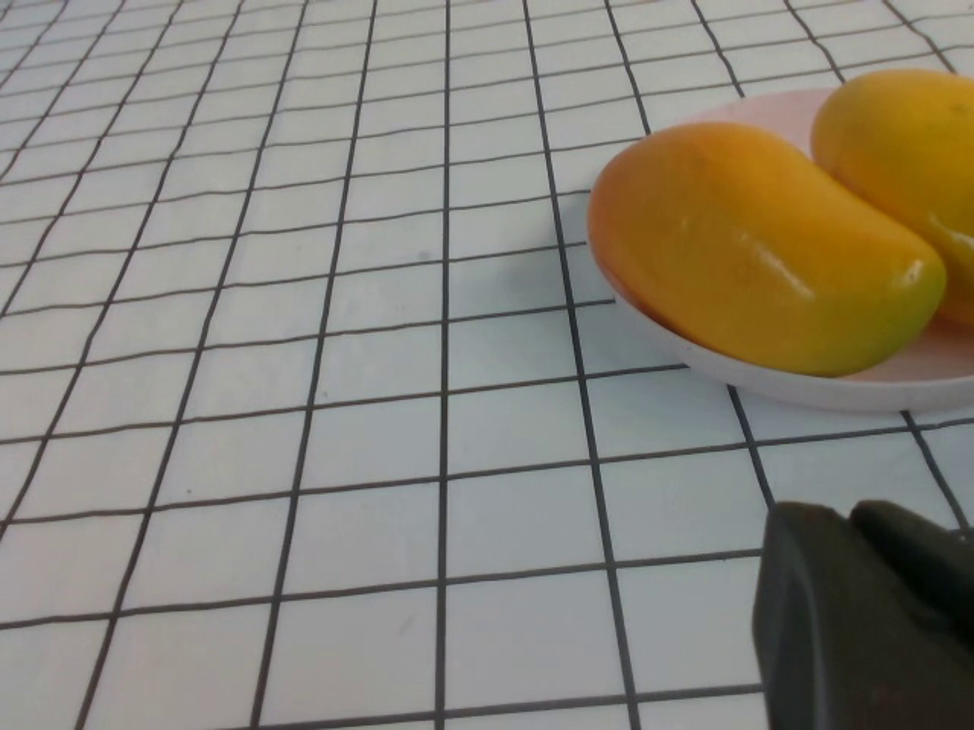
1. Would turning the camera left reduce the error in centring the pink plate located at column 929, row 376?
no
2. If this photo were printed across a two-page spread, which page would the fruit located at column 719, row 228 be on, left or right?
right
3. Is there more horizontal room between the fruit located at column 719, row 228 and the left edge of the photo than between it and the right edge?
yes
